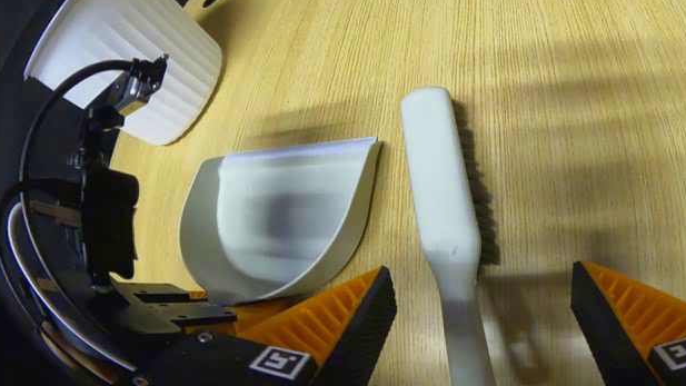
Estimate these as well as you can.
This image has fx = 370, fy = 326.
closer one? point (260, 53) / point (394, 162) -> point (394, 162)
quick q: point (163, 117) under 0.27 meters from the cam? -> no
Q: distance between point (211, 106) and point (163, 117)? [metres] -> 0.064
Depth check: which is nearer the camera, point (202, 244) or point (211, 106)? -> point (202, 244)
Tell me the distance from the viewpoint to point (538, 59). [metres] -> 0.213
